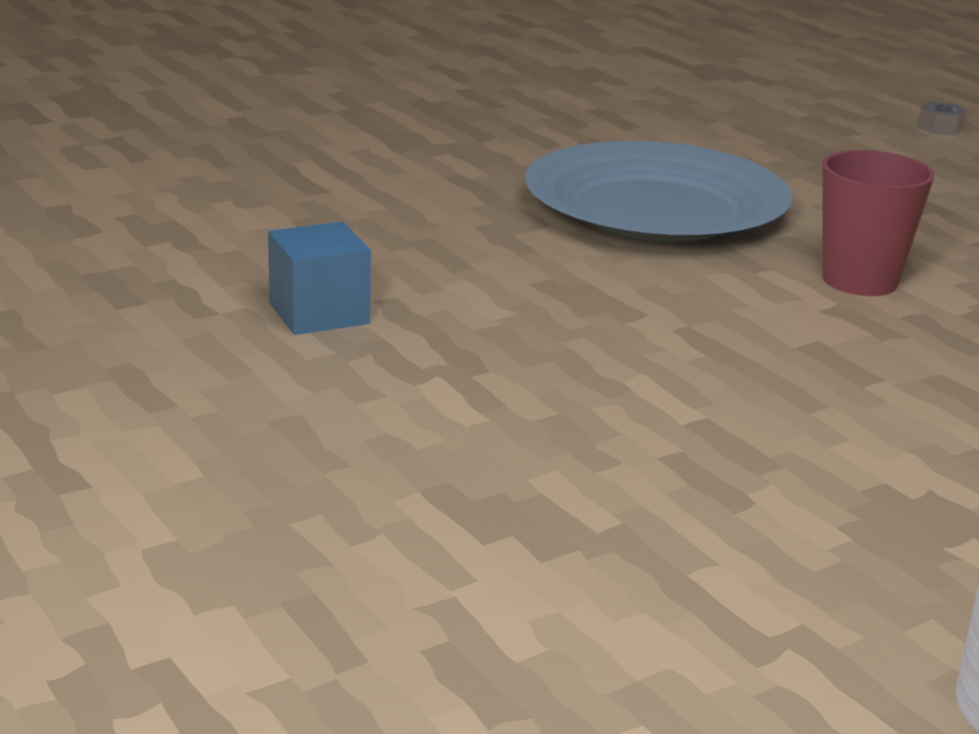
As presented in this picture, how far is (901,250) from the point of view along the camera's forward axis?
985mm

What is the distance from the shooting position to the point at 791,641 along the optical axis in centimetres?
67.2

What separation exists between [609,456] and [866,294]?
0.903 feet

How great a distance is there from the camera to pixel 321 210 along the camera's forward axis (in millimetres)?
1087

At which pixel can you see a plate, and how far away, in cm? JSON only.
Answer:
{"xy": [658, 189], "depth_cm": 114.0}

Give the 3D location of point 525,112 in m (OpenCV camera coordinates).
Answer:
(0.030, -0.207, 1.300)

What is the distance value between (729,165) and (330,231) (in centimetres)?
35.4

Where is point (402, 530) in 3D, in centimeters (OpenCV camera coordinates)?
(-4.0, 7.5, 73.5)

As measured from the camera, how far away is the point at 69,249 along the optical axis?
1.009 meters

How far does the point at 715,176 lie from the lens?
115.1 cm

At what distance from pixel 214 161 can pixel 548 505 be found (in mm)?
512

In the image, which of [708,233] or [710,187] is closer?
[708,233]

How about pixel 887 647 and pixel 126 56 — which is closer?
pixel 887 647

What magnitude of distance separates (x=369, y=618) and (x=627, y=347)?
301mm

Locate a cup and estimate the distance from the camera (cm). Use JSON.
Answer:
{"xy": [870, 218], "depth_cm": 96.7}

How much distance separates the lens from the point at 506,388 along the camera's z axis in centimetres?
86.5

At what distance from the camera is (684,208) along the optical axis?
3.639ft

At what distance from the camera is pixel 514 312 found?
95.3cm

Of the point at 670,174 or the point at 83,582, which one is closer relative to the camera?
the point at 83,582
